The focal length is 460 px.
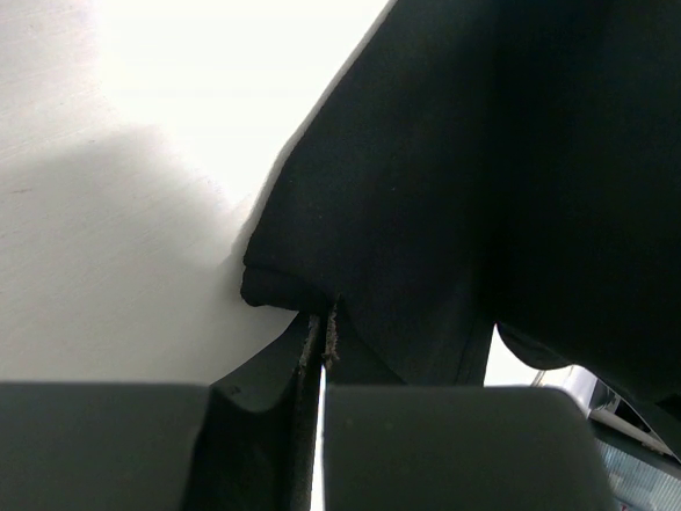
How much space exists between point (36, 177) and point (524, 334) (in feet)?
0.609

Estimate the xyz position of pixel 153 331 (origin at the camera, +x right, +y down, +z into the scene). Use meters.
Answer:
(-0.044, 0.018, 0.108)

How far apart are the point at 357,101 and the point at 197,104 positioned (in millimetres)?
49

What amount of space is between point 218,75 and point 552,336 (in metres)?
0.155

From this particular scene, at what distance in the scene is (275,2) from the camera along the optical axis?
106 mm

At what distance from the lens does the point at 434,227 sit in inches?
6.78

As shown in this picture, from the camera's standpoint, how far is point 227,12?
3.87 inches

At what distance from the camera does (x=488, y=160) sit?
186mm

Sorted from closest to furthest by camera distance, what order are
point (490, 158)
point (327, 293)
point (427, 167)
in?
point (327, 293) < point (427, 167) < point (490, 158)

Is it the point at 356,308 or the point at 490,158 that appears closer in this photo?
the point at 356,308

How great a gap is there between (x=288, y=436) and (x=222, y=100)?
7.8 cm

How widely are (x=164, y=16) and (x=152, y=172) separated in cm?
3.1

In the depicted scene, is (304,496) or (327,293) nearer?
(304,496)

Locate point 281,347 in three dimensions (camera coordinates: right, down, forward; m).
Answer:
(-0.013, 0.020, 0.099)

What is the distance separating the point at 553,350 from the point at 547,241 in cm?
4.4

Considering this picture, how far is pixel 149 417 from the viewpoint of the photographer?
3.2cm

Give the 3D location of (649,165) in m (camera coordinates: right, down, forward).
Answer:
(0.095, -0.028, 0.138)

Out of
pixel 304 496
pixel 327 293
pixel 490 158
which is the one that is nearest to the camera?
pixel 304 496

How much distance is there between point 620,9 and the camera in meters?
0.135

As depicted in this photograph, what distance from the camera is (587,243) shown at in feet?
0.535

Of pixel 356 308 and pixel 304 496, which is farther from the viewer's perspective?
pixel 356 308

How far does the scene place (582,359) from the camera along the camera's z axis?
170mm

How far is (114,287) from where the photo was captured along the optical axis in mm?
97
